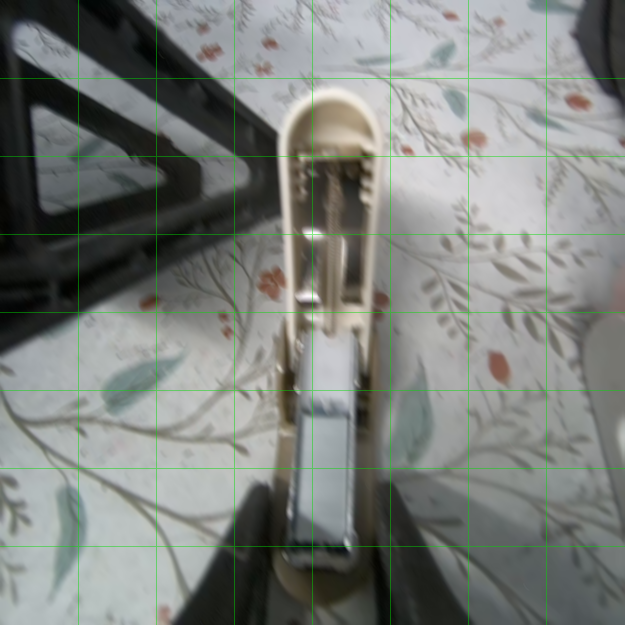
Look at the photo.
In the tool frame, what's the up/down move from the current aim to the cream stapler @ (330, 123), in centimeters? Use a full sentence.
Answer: In the tool frame, the up-or-down offset from the tool line to the cream stapler @ (330, 123) is 8.6 centimetres up.
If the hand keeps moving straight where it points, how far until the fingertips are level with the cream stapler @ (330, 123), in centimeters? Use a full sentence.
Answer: Measured along the approach axis, the fingertips are short of the cream stapler @ (330, 123) by 1.7 centimetres.
